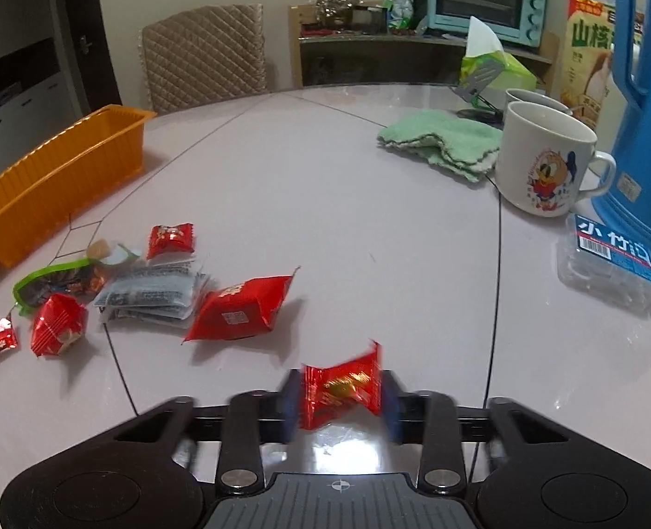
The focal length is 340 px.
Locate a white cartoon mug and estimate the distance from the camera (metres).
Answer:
(545, 160), 0.224 metres

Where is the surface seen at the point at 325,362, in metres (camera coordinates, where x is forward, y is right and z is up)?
(0.184, 0.000, -0.053)

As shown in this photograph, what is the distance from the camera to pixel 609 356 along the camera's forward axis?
16.5cm

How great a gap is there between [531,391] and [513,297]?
0.070 meters

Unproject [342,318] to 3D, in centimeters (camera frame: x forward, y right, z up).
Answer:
(20.5, 1.0, -3.2)

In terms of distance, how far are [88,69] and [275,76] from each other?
7.629ft

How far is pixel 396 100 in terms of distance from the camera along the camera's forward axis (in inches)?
19.77

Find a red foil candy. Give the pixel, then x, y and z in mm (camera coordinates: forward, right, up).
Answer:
(343, 385), at (152, 8, -55)

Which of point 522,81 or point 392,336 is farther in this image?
point 522,81

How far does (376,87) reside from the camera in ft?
1.850

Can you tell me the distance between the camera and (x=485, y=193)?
0.297 meters

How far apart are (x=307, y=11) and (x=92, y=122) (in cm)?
88.3

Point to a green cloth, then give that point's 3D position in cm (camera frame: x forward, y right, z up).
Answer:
(443,144), at (31.0, 11.2, 11.9)

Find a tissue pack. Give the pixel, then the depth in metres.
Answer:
(610, 257), 0.185 metres

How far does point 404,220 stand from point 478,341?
0.120m

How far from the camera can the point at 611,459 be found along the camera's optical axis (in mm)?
45

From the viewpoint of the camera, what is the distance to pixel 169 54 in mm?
935

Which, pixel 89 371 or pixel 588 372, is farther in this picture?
pixel 89 371

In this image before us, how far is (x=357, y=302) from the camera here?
0.698 ft

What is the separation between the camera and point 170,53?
934mm

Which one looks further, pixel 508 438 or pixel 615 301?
pixel 615 301
